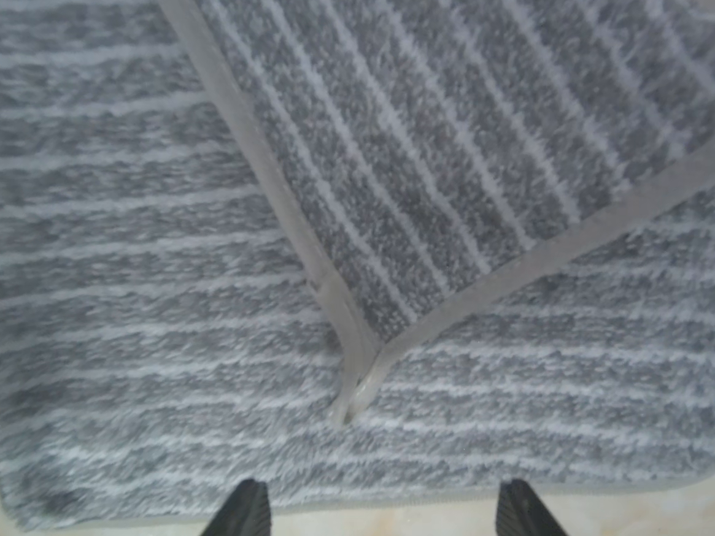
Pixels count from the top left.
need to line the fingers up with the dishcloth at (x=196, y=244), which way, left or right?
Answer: left
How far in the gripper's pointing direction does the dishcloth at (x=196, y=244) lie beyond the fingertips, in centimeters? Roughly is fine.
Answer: 5
